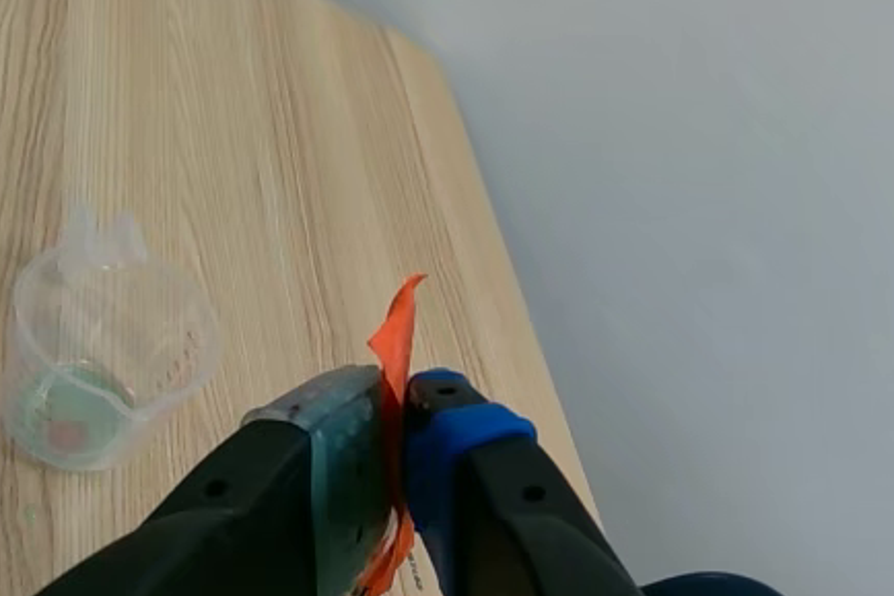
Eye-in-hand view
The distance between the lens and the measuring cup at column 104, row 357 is 44.8cm.
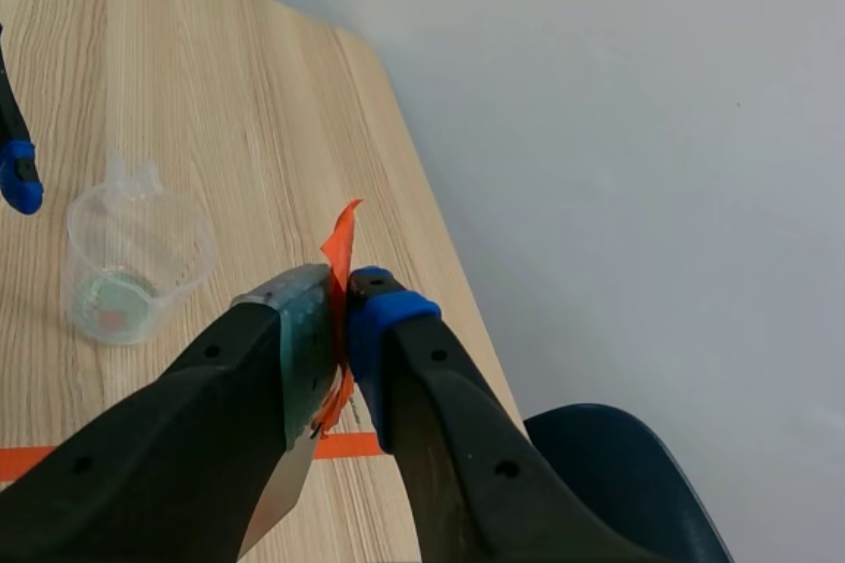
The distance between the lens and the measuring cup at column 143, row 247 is 43.2cm.
